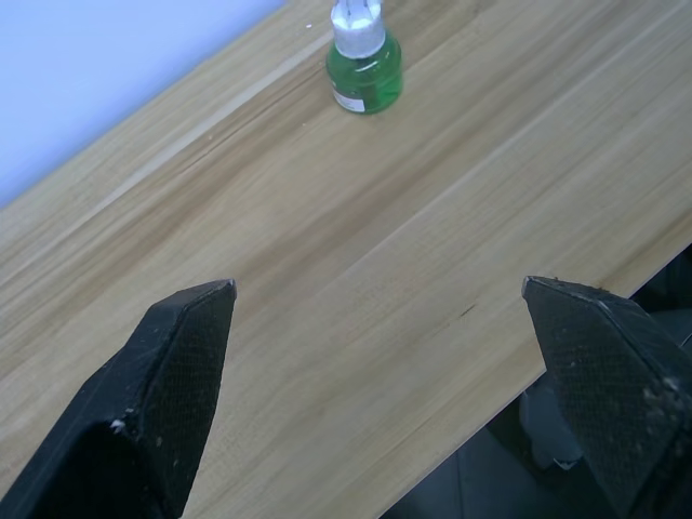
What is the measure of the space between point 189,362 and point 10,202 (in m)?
0.303

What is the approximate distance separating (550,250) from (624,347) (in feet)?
0.557

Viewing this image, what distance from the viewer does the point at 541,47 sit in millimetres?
259

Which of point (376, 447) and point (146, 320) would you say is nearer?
point (146, 320)

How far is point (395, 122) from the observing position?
0.257 m

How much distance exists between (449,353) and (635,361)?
6.11 inches

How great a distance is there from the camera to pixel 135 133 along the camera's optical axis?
0.950 ft

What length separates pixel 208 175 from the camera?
0.881 ft

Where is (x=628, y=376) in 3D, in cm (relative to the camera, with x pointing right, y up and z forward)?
(4.4, -1.8, 6.5)

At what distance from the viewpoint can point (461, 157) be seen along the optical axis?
244mm

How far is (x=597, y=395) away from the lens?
7.3 centimetres

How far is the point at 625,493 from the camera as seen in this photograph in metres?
0.066

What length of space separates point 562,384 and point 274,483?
6.72 inches

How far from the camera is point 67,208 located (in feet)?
0.914

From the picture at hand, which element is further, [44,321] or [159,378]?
[44,321]

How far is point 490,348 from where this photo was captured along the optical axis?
0.214 m

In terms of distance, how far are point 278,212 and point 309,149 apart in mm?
44

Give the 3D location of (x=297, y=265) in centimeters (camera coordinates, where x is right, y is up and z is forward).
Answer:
(-2.7, -0.4, 24.0)

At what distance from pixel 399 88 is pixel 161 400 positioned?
233 millimetres

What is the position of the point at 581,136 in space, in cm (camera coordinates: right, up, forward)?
(13.3, 6.9, 23.8)
